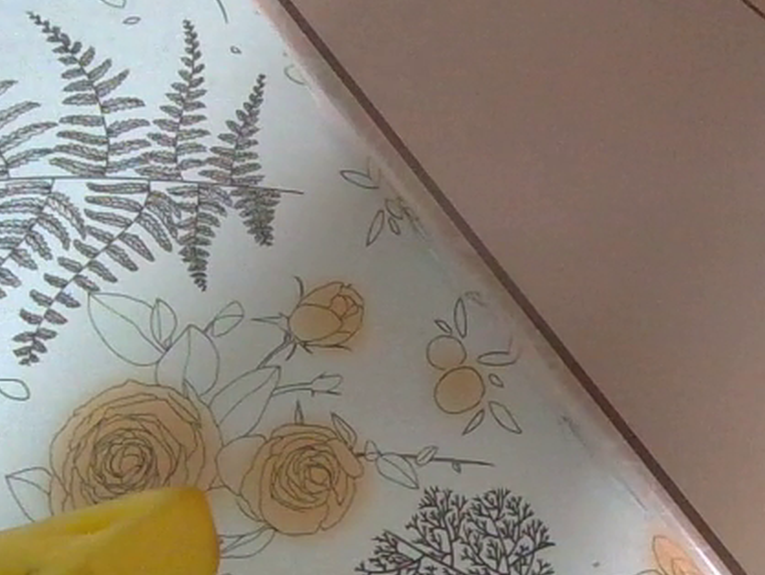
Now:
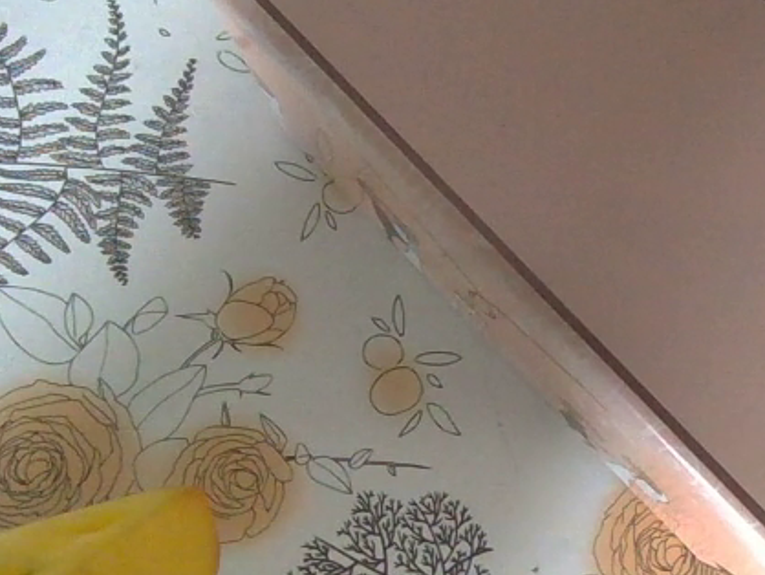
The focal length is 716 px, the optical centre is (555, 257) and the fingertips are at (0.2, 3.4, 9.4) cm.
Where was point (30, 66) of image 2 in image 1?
[115, 86]
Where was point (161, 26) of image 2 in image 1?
[233, 44]
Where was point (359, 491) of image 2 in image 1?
[426, 487]
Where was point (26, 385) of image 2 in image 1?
[118, 385]
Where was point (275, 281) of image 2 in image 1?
[343, 285]
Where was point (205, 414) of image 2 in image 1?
[280, 413]
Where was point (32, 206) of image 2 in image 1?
[119, 217]
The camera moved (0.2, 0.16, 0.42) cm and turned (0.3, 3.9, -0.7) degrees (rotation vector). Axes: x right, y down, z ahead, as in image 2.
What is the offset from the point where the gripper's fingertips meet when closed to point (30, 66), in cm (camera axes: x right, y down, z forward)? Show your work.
Same point in image 1: (115, 86)
Lens distortion: small, but the parallax is too slight for a reliable depth
Depth ≈ 18.3 cm
Right of the camera ≈ -13.6 cm
Down from the camera ≈ -4.9 cm
From the fingertips = (right, down, depth) − fingertips = (-13.6, -4.9, 18.3) − (0.2, 3.4, 9.4) = (-13.8, -8.3, 8.9) cm
Would the fingertips close on that exact spot? no
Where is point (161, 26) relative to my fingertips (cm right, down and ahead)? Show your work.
Same point in image 1: (233, 44)
Lens distortion: small, but the parallax is too slight for a reliable depth
Depth ≈ 19.0 cm
Right of the camera ≈ -10.6 cm
Down from the camera ≈ -6.2 cm
From the fingertips = (right, down, depth) − fingertips = (-10.6, -6.2, 19.0) − (0.2, 3.4, 9.4) = (-10.8, -9.6, 9.6) cm
Would the fingertips close on that exact spot? no
